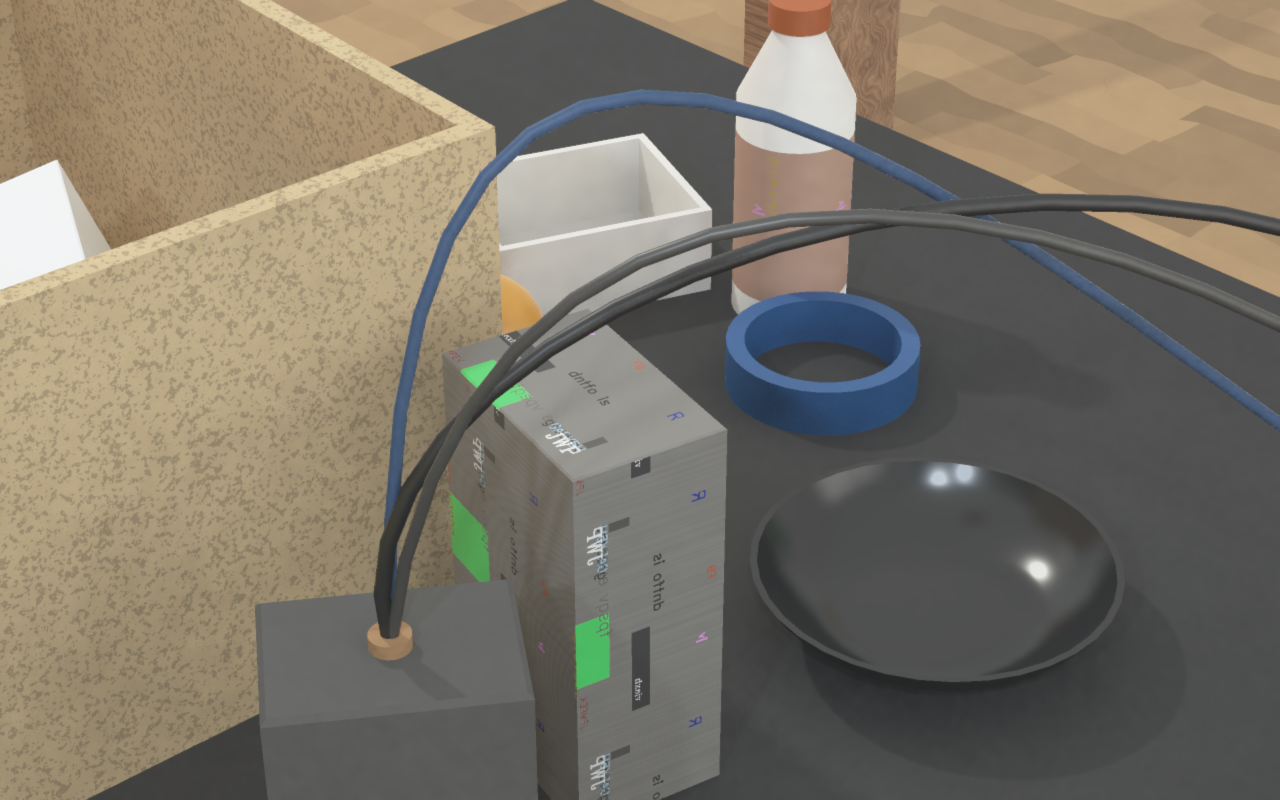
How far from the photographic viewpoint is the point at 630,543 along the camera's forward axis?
839 millimetres

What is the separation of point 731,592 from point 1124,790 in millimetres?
193

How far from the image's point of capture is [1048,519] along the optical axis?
1030mm

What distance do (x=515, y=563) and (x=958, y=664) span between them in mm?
208

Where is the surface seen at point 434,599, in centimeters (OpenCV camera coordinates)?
(-6.5, 6.4, 76.0)

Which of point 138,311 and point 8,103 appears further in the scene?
point 8,103

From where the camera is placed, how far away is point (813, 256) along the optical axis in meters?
1.183

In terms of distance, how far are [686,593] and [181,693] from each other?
0.208m

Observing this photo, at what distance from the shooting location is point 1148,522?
3.498ft

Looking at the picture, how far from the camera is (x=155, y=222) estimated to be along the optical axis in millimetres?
1152

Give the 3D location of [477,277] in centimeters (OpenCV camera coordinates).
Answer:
(-6.4, -4.8, 93.4)

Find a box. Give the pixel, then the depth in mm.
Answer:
(600,557), 834 mm

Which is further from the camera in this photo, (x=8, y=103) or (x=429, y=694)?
(x=8, y=103)

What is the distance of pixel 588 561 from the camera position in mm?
832

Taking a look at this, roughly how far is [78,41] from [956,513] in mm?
476

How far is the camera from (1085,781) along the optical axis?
3.028ft

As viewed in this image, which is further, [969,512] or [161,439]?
[969,512]

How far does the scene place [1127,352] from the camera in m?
1.187
